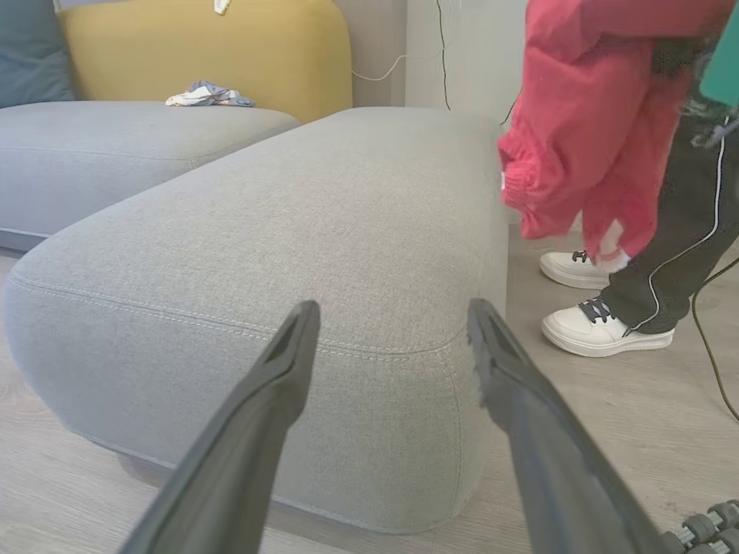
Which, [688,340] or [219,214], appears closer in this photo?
[219,214]

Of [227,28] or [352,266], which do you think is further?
[227,28]

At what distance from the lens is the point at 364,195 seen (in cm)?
48.5

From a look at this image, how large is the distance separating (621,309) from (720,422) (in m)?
0.251

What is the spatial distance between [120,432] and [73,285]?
17.8 cm

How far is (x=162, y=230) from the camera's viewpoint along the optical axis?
1.405 feet

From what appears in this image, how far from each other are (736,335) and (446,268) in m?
0.874

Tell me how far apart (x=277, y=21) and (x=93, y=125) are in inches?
23.13

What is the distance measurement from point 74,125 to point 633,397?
1.413 meters

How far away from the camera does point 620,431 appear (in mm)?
602

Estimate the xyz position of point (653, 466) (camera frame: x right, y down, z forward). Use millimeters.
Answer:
(438, 296, 545)

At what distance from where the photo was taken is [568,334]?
75.2 centimetres

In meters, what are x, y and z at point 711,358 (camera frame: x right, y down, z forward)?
(0.721, 0.174, 0.725)

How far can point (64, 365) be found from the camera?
412mm

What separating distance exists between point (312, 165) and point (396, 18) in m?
1.037

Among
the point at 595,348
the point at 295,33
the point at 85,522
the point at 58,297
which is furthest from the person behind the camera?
the point at 295,33

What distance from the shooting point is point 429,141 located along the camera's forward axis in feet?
2.458

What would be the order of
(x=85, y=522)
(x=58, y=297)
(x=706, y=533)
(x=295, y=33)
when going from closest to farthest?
(x=706, y=533), (x=58, y=297), (x=85, y=522), (x=295, y=33)

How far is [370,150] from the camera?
67.7 centimetres

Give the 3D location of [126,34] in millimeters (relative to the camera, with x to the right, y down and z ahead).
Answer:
(-807, -808, 1268)

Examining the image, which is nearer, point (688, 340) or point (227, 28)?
point (688, 340)

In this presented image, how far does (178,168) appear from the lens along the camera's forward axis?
0.816m

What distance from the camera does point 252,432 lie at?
7.5 centimetres
